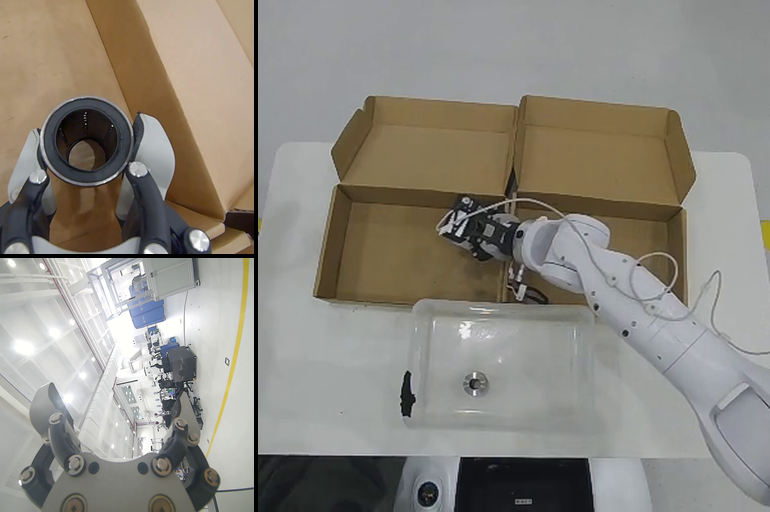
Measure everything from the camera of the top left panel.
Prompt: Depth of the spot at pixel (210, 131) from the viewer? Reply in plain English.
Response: In camera coordinates, the spot at pixel (210, 131) has a depth of 13.1 cm.

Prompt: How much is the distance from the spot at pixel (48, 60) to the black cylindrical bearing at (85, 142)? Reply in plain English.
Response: The distance of the spot at pixel (48, 60) from the black cylindrical bearing at (85, 142) is about 8.9 cm.

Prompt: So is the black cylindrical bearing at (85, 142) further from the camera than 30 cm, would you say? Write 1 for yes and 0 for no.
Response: 0

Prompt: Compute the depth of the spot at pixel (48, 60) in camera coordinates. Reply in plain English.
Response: The depth at the spot at pixel (48, 60) is 17.3 cm.

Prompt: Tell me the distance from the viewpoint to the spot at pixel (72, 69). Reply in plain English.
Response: The z-distance from the camera to the spot at pixel (72, 69) is 17.8 cm.

